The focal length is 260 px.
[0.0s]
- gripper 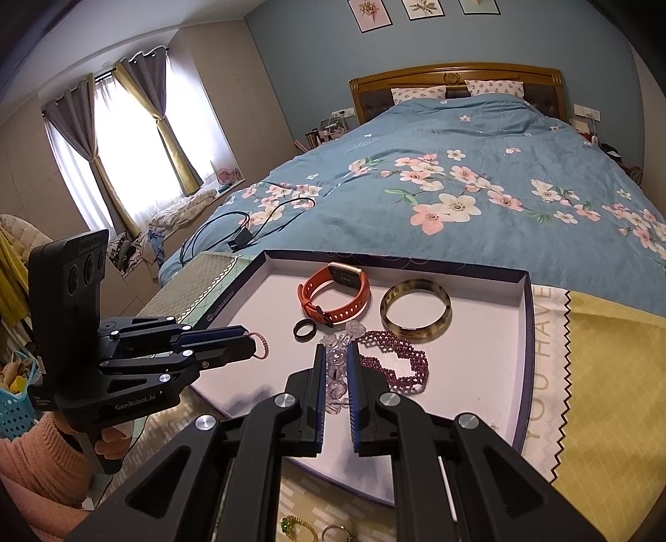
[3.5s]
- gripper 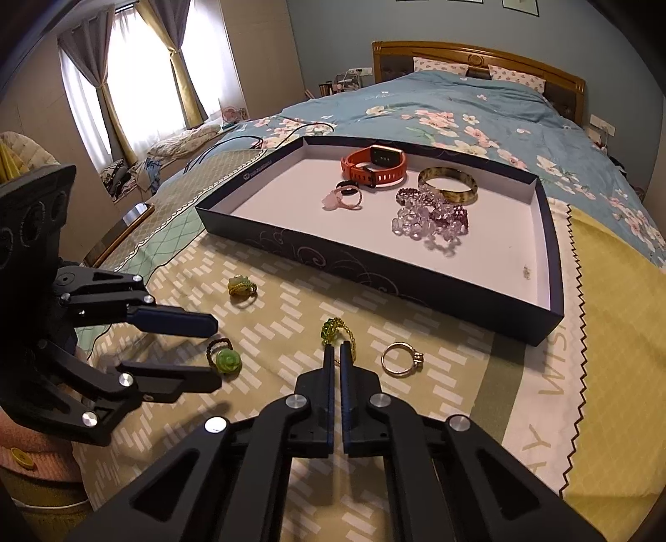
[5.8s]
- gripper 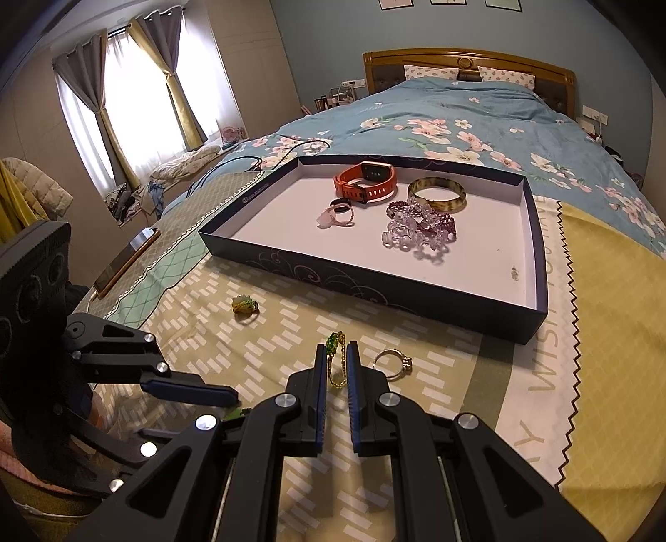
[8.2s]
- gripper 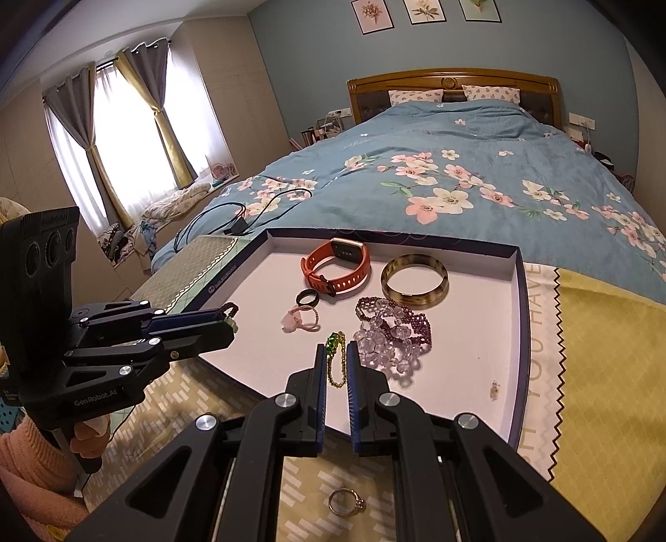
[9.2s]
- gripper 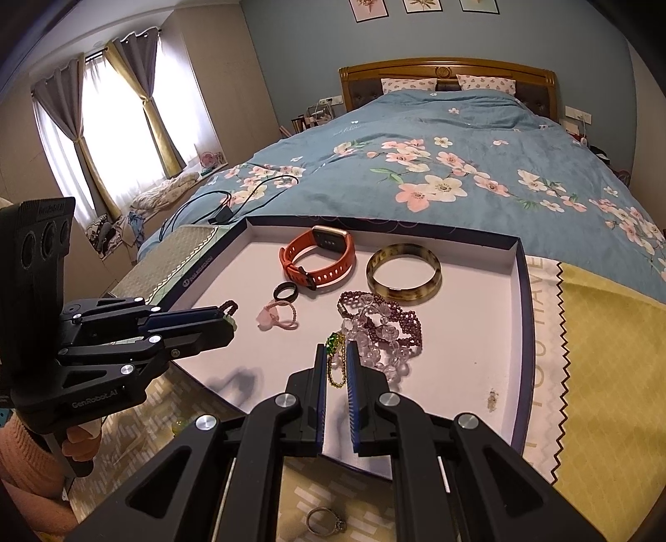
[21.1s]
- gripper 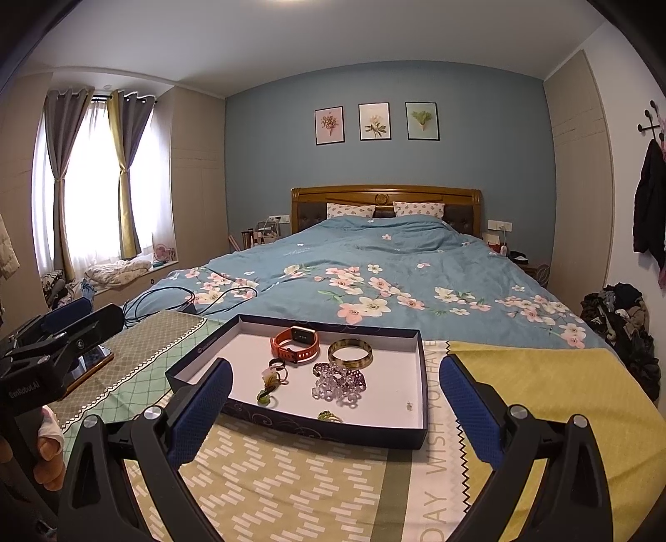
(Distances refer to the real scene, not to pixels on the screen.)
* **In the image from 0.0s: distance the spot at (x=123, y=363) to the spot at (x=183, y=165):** 2582 mm.
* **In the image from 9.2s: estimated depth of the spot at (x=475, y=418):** 65 mm.
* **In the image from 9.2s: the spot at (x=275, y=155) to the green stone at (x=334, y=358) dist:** 1132 mm.
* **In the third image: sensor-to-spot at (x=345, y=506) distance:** 88 mm.
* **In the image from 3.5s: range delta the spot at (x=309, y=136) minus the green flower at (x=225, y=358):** 167 mm.
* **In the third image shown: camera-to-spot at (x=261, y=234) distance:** 259 mm.
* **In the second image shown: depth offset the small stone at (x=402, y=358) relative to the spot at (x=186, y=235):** -117 mm.
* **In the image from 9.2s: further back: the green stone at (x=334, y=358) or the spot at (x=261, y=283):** The spot at (x=261, y=283).
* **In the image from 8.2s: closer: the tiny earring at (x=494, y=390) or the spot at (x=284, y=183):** The tiny earring at (x=494, y=390).
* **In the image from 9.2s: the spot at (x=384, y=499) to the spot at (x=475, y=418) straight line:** 78 mm.
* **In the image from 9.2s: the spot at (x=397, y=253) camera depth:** 226 mm.
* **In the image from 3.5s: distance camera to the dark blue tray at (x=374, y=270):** 145 mm.
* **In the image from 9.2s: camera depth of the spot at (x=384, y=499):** 98 mm.
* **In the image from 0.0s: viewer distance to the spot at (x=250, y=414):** 71 mm.
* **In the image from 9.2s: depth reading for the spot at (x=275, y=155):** 1024 mm.
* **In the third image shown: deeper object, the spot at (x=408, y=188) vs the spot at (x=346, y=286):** The spot at (x=408, y=188).
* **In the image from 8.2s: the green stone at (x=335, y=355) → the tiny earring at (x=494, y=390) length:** 111 mm.
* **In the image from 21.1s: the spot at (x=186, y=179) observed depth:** 2149 mm.
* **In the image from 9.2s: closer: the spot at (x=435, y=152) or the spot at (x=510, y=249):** The spot at (x=510, y=249).
